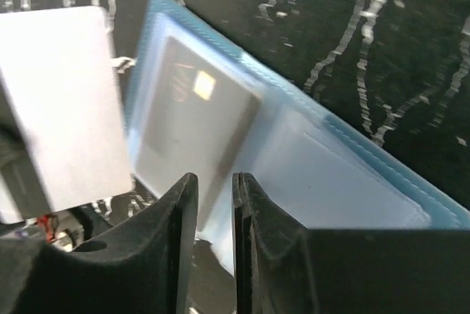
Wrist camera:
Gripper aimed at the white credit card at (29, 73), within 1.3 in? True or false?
false

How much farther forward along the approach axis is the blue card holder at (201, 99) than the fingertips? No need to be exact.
3 cm

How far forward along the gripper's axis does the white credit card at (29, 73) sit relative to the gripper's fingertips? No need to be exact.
1 cm

